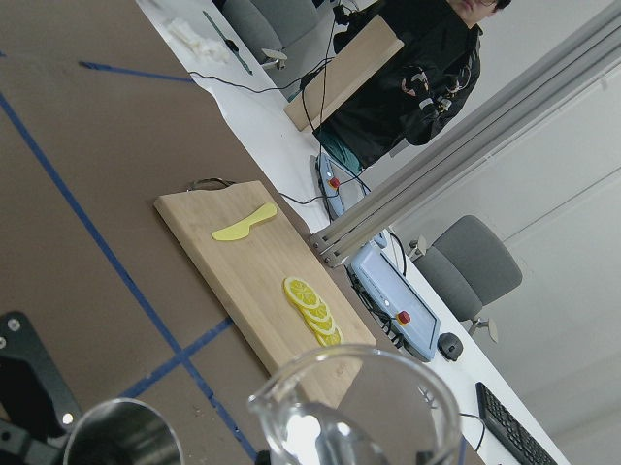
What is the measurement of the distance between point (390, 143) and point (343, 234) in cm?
105.9

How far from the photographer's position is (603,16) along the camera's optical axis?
0.566m

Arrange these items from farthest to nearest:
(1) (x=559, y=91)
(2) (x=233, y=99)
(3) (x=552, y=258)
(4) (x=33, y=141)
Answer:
(3) (x=552, y=258), (2) (x=233, y=99), (1) (x=559, y=91), (4) (x=33, y=141)

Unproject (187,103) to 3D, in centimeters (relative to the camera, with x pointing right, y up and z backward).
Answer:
(-21.1, 21.8, -76.4)

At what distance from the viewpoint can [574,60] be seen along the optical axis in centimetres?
58.3

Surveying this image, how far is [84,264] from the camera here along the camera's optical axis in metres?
0.428

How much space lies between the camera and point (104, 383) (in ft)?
1.226

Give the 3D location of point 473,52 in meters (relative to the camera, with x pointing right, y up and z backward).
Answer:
(0.434, 0.480, -1.206)

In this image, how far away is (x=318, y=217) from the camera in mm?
1135

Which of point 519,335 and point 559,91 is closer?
point 559,91

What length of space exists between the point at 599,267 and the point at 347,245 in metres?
2.178

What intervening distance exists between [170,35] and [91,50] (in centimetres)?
53.0

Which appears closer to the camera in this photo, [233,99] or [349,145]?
[233,99]

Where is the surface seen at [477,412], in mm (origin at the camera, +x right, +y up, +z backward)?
(422, -462, -1139)

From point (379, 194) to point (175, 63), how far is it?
0.449 m

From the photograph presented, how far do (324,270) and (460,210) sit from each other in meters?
2.002

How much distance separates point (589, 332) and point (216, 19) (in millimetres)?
2428

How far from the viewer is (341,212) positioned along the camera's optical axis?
3.866 feet

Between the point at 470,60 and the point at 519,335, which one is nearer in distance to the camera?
the point at 470,60

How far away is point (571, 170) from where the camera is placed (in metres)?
2.304

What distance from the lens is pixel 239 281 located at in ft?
1.816

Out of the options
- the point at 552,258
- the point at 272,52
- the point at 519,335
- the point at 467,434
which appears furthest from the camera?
the point at 519,335

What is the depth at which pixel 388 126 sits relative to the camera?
5.432 ft
